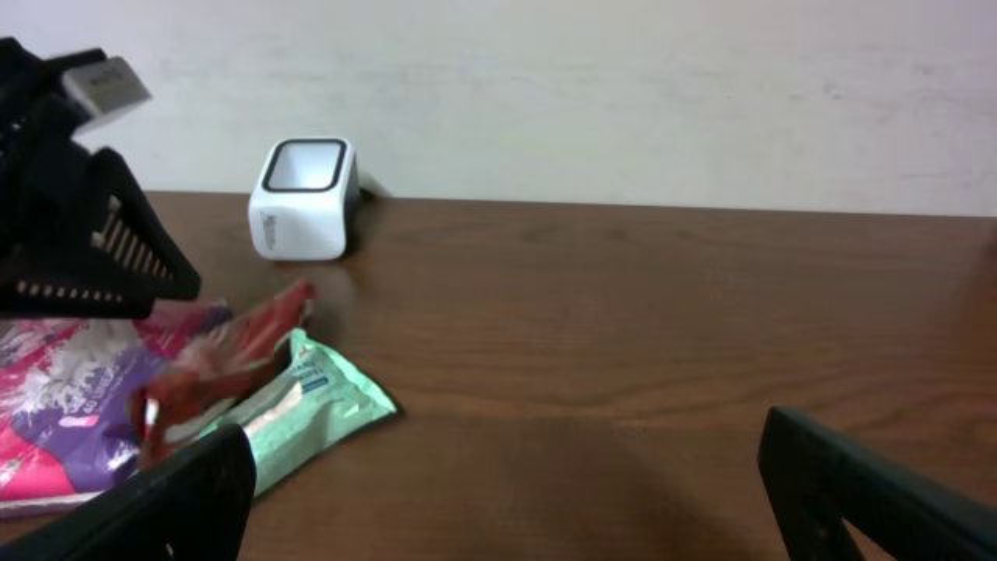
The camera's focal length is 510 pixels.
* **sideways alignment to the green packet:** left by 3.8 in
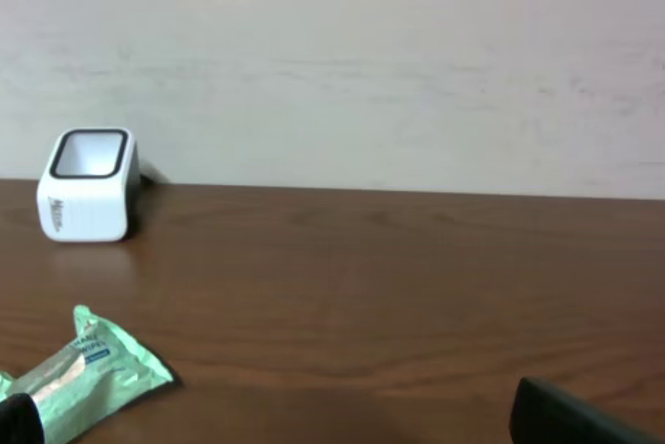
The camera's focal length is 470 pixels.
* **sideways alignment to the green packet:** left by 3.8 in
